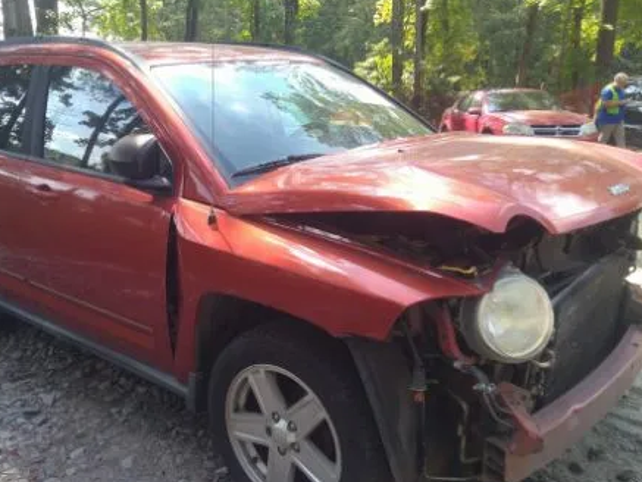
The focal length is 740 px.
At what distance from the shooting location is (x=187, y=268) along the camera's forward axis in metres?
3.03

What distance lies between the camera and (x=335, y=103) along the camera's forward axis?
3948 mm

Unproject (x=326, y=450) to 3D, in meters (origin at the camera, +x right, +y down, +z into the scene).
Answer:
(0.02, 0.81, 2.86)

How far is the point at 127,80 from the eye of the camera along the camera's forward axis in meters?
3.46

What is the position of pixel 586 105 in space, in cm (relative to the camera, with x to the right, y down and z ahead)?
(773, -397, 2196)

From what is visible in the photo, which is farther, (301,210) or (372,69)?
(372,69)

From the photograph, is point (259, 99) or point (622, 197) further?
point (259, 99)

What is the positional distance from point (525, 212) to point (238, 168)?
49.9 inches

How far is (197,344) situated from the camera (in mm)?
3119

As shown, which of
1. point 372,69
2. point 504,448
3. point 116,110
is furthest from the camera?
point 372,69

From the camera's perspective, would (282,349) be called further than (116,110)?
No

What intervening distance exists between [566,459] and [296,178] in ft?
6.12

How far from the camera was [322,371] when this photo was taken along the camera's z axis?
2.67m

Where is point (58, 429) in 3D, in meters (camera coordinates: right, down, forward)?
(-1.38, 0.99, 3.82)

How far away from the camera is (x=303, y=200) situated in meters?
2.72

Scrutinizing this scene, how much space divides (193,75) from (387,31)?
98.3 feet

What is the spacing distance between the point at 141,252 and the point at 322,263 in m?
1.03

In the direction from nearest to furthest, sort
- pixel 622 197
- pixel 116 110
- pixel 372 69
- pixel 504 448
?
pixel 504 448 → pixel 622 197 → pixel 116 110 → pixel 372 69

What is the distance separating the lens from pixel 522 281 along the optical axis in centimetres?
247

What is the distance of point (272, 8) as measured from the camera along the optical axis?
26.1 m

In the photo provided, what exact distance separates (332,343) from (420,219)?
57cm

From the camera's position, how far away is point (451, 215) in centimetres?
234

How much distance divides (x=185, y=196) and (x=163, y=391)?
5.12ft
